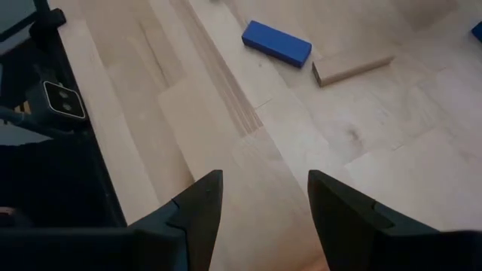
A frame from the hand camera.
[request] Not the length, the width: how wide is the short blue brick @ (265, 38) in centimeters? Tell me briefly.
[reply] Close to 2.7 centimeters.
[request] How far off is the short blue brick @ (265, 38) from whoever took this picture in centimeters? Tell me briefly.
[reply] It's about 26.9 centimeters away.
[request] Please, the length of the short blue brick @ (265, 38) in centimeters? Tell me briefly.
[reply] Best guess, 7.7 centimeters.
